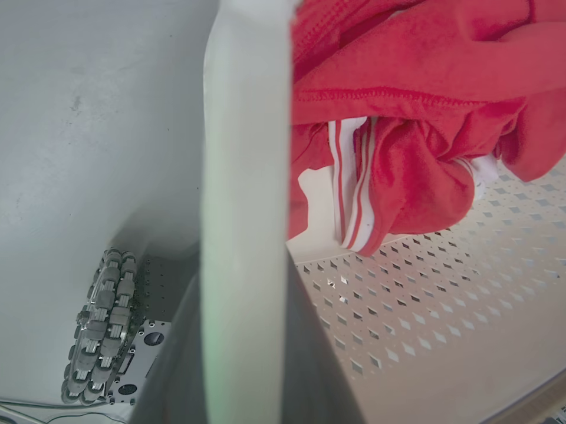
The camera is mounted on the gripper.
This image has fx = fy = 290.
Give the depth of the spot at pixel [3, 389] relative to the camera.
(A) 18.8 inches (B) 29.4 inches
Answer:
(A) 18.8 inches
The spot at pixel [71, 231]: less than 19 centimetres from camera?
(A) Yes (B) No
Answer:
(B) No
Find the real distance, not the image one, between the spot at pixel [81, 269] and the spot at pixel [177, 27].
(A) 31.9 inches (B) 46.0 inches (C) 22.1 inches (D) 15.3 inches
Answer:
(D) 15.3 inches
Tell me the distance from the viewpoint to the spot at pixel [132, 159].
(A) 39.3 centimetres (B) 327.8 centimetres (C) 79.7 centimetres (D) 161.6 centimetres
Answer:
(A) 39.3 centimetres
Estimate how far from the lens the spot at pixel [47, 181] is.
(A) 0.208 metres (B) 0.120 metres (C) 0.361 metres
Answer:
(C) 0.361 metres
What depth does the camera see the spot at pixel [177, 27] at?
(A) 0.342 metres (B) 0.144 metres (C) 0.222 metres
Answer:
(A) 0.342 metres
